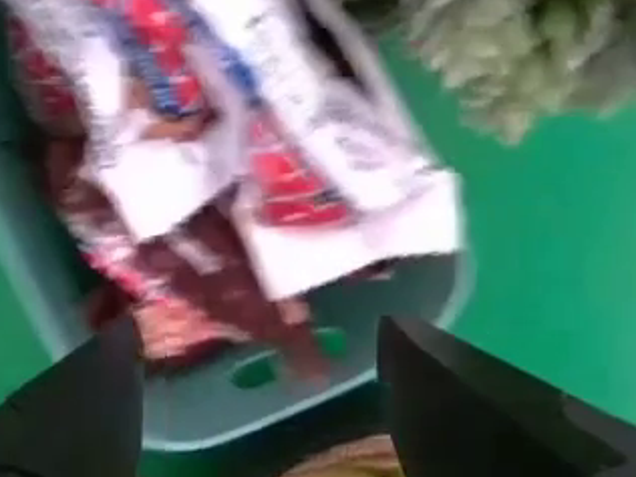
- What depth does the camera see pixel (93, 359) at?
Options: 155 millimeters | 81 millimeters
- 81 millimeters
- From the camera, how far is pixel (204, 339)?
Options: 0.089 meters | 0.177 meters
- 0.177 meters
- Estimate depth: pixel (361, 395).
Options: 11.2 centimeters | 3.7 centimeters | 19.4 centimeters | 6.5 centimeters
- 19.4 centimeters
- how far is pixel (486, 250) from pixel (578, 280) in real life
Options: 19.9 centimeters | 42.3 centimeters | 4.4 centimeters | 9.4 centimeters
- 4.4 centimeters
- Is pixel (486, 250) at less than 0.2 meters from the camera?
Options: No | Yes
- No
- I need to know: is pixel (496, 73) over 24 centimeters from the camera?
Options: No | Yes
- No
